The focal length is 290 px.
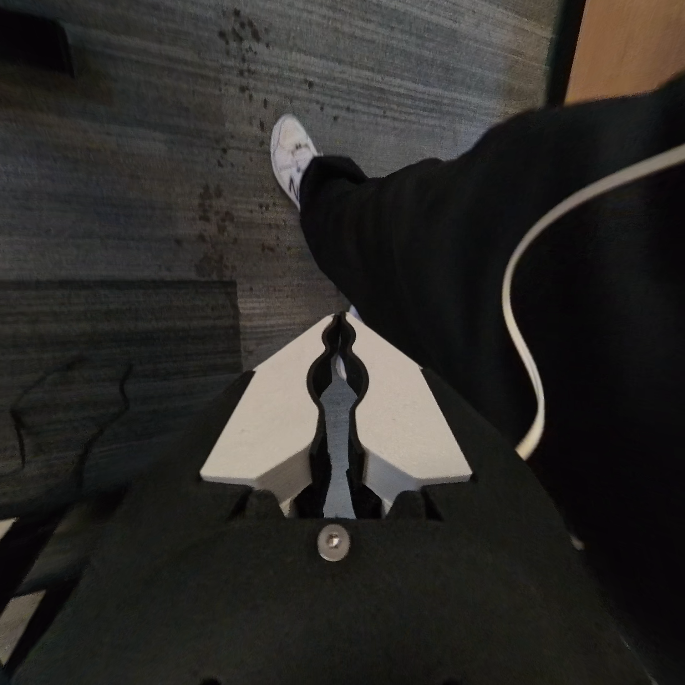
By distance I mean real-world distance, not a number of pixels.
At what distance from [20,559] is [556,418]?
3.566 ft

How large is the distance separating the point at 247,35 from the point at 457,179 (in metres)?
0.751

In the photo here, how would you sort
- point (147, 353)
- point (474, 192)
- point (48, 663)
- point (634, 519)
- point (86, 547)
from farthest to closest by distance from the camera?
point (86, 547) → point (147, 353) → point (474, 192) → point (634, 519) → point (48, 663)

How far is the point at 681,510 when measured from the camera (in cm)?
10.9

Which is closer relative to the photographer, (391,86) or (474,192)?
(474,192)

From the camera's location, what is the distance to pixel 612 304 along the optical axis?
0.388ft

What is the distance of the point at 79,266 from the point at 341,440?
2.862ft

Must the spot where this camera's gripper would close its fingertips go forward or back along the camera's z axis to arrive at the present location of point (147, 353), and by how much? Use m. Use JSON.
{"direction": "forward", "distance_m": 0.586}

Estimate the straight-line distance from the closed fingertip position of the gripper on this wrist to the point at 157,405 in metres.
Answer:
0.830

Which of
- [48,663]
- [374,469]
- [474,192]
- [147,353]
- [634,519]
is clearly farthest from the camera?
[147,353]

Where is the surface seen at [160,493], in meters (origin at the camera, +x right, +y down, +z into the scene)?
(-0.039, 0.032, 0.062)

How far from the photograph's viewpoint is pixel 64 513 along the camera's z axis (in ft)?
2.525

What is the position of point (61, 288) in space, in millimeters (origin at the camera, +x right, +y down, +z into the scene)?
(-628, -122, 643)

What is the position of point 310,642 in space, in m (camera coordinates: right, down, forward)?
(-0.004, 0.042, 0.040)

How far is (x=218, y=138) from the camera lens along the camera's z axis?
2.154ft

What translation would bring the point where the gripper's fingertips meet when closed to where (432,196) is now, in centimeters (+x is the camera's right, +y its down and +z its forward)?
(6.9, -9.6, 6.5)

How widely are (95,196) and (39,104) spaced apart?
0.165m

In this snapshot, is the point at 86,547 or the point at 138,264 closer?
the point at 138,264

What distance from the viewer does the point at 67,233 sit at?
61.8cm

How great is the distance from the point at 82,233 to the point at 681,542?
36.34 inches

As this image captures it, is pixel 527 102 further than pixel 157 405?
Yes

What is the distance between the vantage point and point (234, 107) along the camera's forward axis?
0.650 m

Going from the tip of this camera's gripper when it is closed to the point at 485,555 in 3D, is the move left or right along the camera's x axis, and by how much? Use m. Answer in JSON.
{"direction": "right", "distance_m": 0.025}

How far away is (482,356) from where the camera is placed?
18.0cm

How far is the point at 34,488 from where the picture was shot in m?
0.745

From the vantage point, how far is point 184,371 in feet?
2.564

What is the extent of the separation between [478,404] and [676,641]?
121mm
